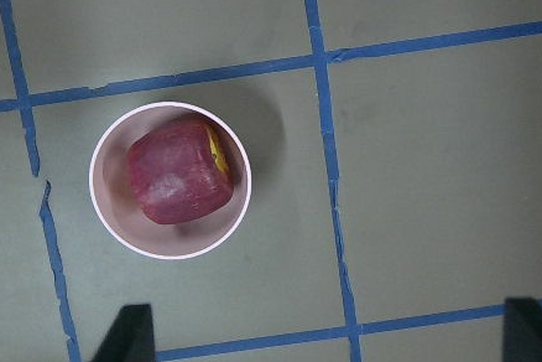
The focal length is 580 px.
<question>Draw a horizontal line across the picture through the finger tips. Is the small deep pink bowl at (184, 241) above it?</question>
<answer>yes</answer>
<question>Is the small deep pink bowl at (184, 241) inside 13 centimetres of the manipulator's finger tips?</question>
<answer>no</answer>
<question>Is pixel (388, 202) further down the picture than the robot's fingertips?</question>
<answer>no</answer>
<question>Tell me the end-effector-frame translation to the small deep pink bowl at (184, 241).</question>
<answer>left 8.9 centimetres, down 7.3 centimetres, forward 27.1 centimetres</answer>
